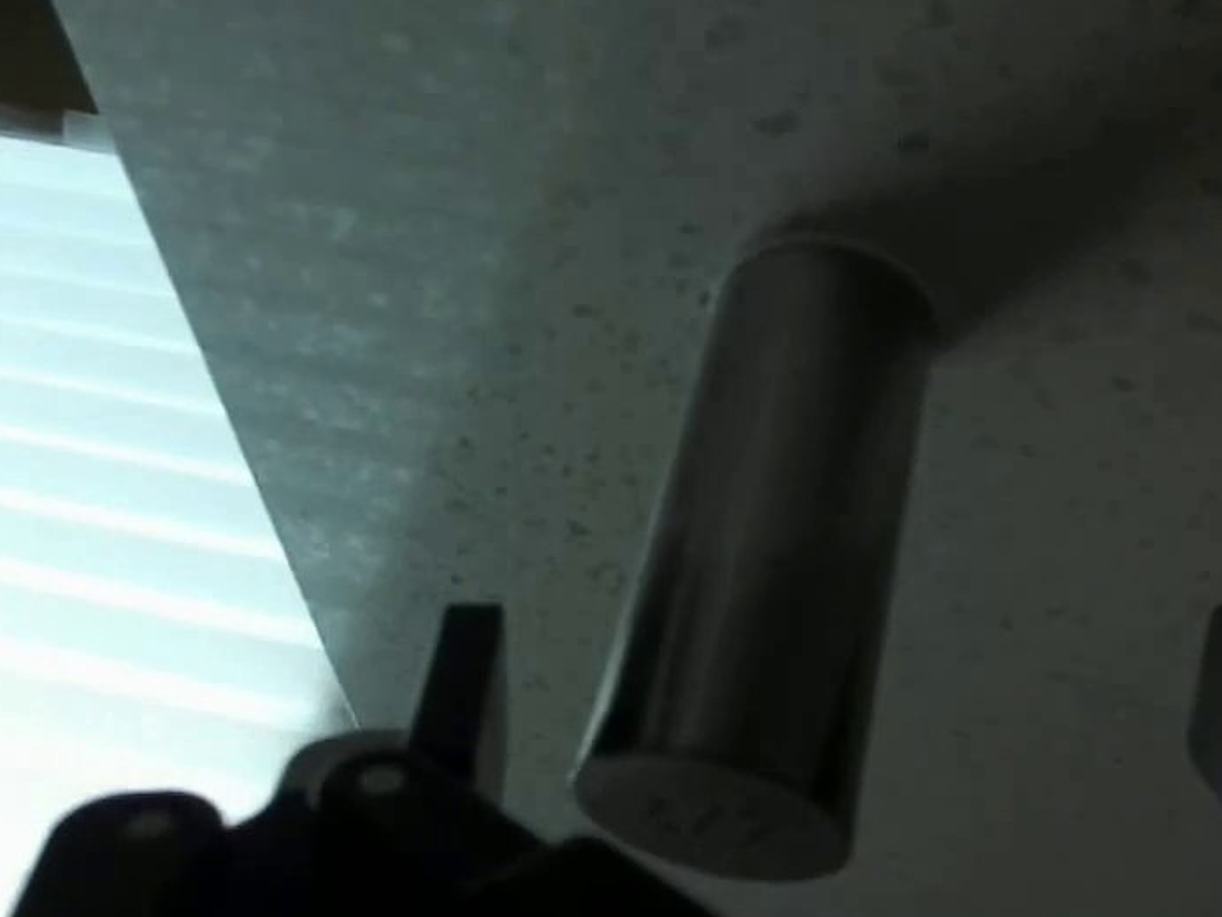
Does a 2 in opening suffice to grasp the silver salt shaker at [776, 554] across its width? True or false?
True.
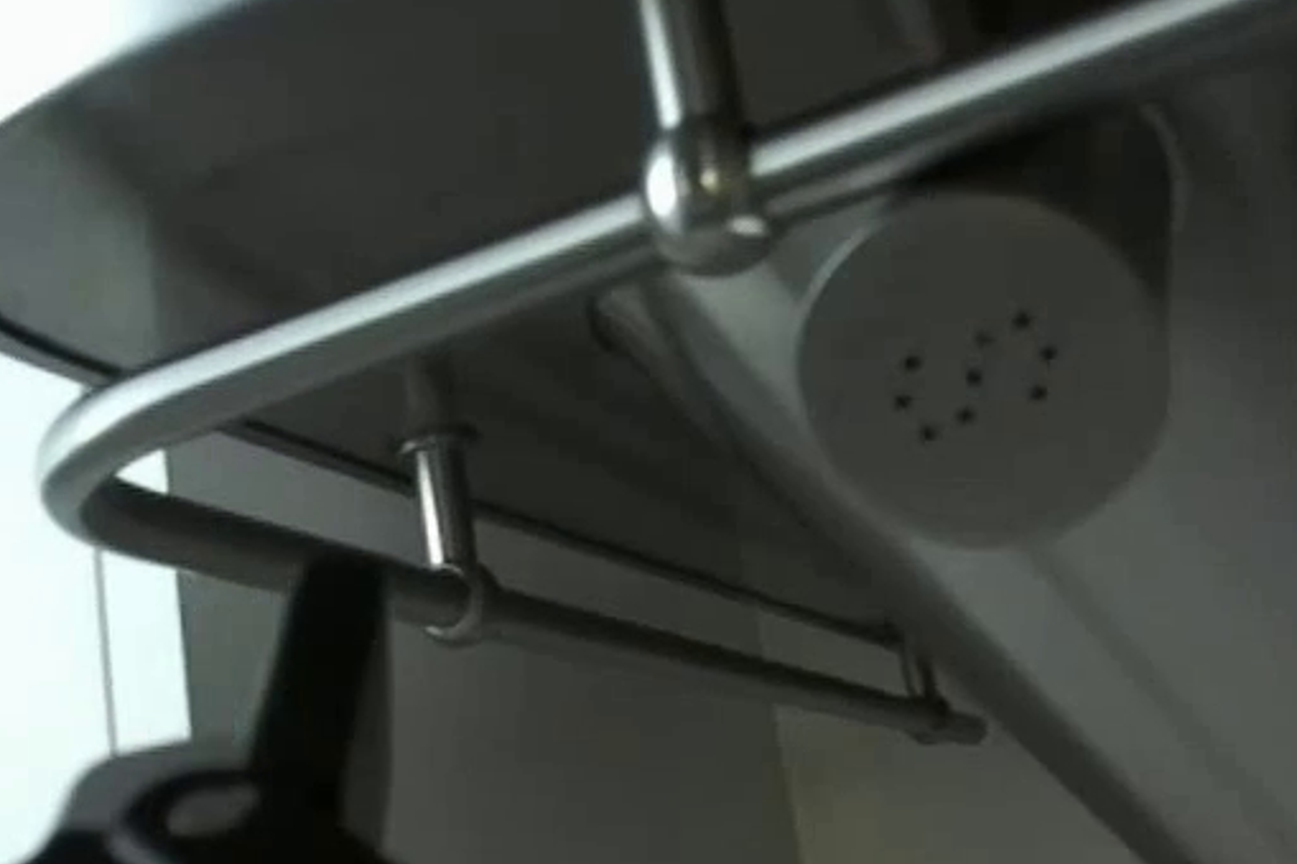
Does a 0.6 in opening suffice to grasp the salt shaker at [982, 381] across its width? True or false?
False.
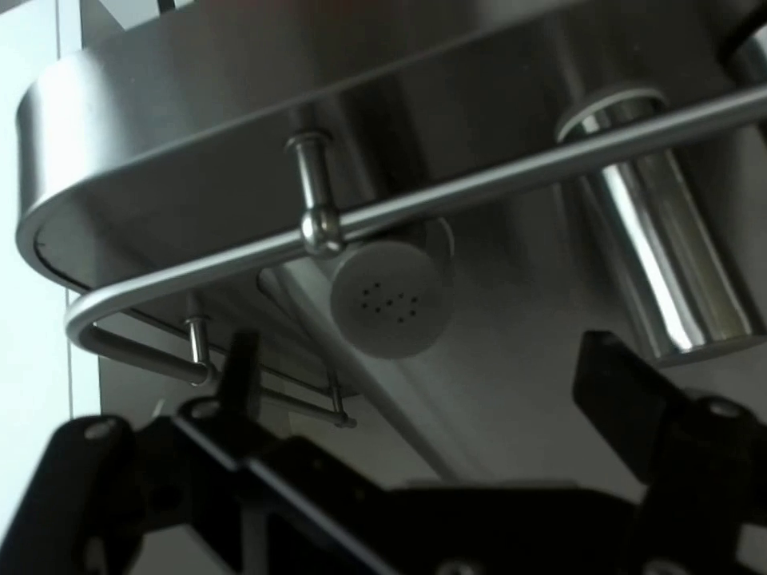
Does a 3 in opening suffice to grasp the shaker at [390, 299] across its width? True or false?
True.
